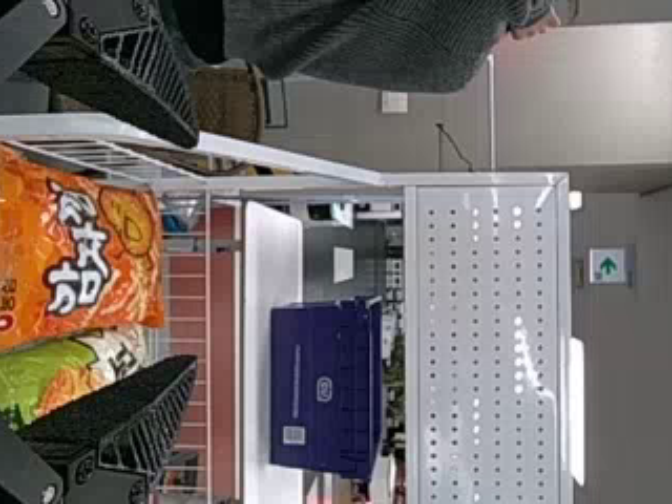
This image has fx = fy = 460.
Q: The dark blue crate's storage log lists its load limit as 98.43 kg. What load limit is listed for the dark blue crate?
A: 98.43 kg
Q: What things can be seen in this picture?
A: There are snack bags, a wire basket, a dark blue crate on a white surface, a perforated white panel, a green arrow sign and part of a person in a dark sweater.
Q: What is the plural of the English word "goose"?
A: Geese
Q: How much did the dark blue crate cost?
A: Can't tell from the photo
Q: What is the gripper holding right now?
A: Nothing; its jaws are open
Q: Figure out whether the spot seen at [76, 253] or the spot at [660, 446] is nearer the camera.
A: the spot seen at [76, 253]
